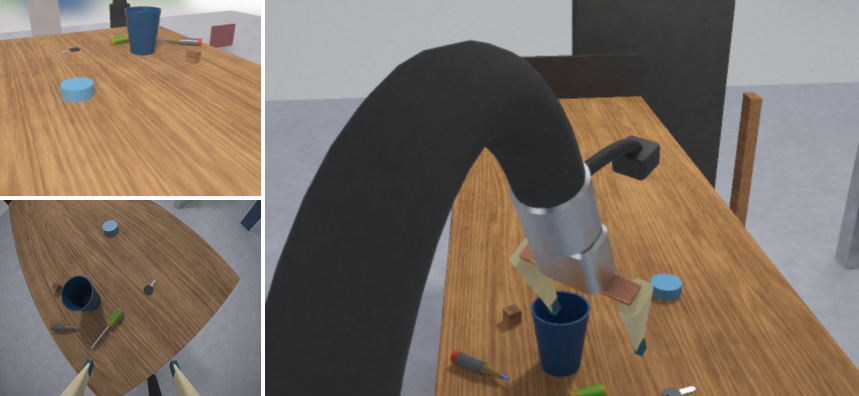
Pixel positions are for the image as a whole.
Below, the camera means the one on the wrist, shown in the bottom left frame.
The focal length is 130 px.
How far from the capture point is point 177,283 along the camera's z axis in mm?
359

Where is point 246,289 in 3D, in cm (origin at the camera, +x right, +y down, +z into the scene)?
(137.7, -9.7, 118.3)

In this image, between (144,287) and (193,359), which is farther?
(193,359)

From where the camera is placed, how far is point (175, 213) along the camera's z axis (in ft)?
4.781

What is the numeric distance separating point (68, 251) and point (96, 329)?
277mm

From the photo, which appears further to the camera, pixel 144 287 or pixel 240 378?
pixel 240 378

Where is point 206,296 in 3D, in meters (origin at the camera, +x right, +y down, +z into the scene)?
(0.218, -0.005, 0.345)

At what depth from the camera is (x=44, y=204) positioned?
0.508 m

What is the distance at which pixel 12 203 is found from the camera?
23.54 inches

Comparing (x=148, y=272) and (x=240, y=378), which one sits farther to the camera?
(x=240, y=378)

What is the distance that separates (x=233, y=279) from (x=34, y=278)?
2.263 ft

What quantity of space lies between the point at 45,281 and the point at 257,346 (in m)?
2.017

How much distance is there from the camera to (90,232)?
420 mm

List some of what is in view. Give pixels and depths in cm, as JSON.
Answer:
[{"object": "cap", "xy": [110, 227], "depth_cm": 39.5}, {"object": "screwdriver", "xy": [111, 322], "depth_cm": 33.0}, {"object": "cup", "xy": [80, 294], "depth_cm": 34.8}, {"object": "block", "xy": [56, 287], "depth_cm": 36.2}, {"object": "key", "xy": [149, 288], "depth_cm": 35.9}, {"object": "marker", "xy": [61, 327], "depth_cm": 33.9}]

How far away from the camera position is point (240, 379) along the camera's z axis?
97.4 cm

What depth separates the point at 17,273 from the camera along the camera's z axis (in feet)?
4.833

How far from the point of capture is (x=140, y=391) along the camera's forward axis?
3.511 feet

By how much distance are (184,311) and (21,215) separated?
99.6cm
